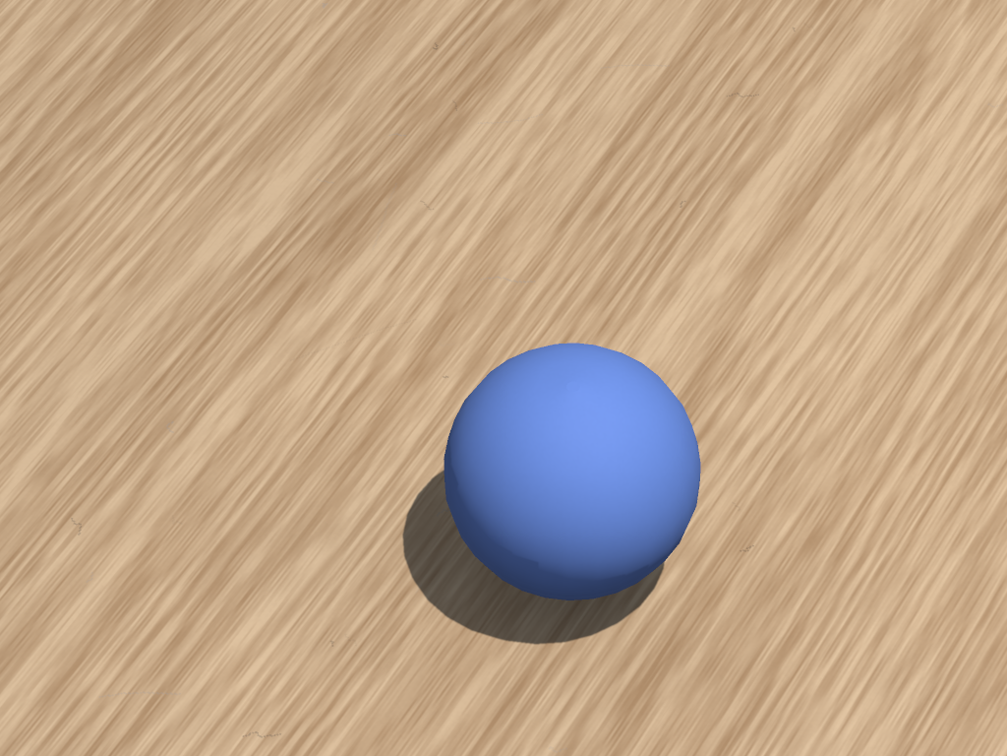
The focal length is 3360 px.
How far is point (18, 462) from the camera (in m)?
0.649
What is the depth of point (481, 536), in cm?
60.4
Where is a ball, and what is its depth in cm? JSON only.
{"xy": [571, 472], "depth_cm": 59.3}
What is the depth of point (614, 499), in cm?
59.4
